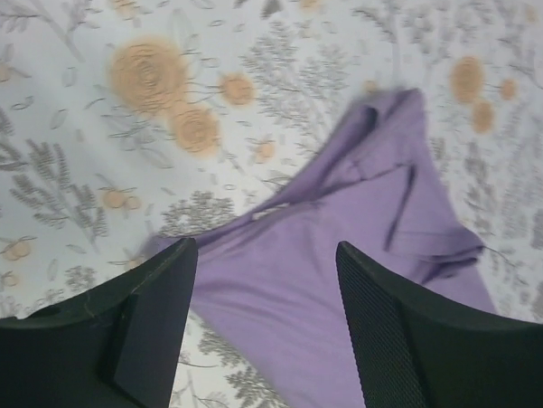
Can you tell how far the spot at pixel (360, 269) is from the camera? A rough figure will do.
Approx. 11 centimeters
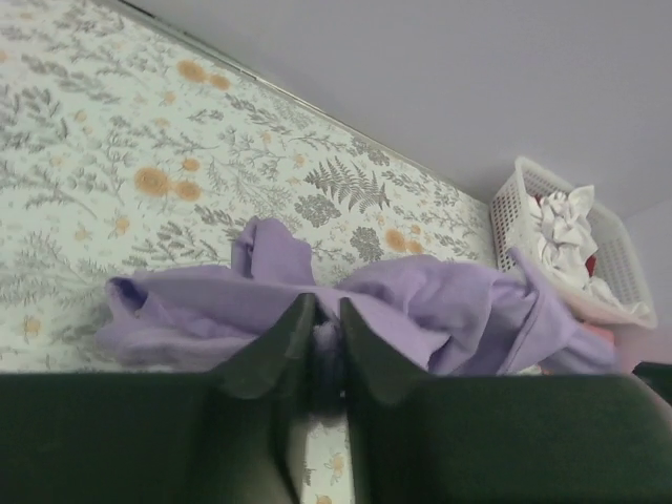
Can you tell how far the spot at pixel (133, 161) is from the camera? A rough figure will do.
Approx. 47 centimeters
